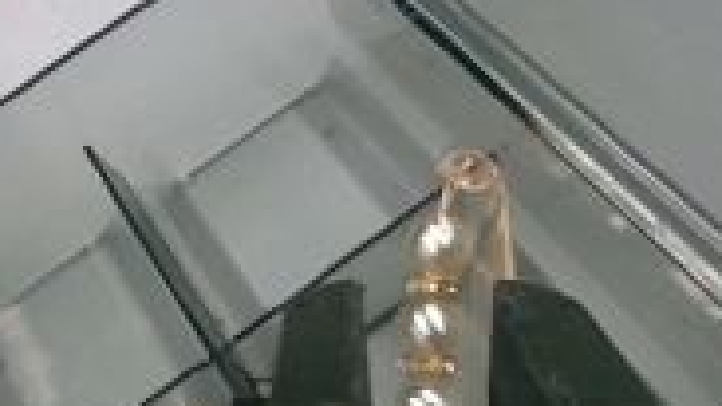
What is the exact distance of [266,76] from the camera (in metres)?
0.192

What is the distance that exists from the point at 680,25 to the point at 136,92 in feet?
0.370

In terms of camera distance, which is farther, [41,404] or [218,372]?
[41,404]

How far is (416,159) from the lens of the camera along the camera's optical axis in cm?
18.2

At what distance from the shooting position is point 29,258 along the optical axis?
187mm

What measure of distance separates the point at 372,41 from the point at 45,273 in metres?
0.089

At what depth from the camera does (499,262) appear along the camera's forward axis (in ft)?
0.477

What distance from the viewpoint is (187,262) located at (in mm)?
183

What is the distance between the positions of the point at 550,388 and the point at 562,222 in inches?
2.80

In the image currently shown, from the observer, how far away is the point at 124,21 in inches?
6.44

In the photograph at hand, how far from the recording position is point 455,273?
0.141m

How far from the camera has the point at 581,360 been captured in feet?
0.267

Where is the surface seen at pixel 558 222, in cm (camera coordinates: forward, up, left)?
(14.6, -0.4, -3.3)

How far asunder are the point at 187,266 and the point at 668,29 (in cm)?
11.3

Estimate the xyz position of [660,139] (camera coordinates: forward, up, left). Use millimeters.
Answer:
(171, 12, -59)

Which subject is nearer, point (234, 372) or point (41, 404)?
point (234, 372)

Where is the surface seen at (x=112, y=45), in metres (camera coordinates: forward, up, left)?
(0.165, 0.029, 0.047)

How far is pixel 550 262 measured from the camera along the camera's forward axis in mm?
153

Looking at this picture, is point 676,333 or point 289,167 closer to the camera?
point 676,333

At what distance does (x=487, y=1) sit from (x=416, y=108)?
0.037 metres

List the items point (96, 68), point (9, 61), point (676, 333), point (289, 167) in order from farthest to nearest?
point (9, 61)
point (289, 167)
point (96, 68)
point (676, 333)

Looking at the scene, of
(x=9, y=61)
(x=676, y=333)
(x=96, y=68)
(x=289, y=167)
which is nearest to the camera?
(x=676, y=333)

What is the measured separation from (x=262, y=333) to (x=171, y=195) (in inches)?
2.42
